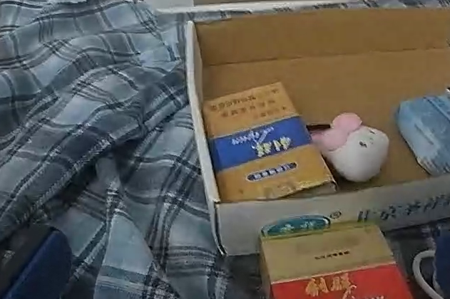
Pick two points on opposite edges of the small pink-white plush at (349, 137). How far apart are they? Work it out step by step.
Physical span ≈ 4.0 cm
Endpoints: (335, 117), (375, 175)
Span in pixels = sqrt((375 - 335)^2 + (175 - 117)^2) = 70 px
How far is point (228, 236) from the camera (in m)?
0.192
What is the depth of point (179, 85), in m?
0.316
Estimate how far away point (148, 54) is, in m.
0.363
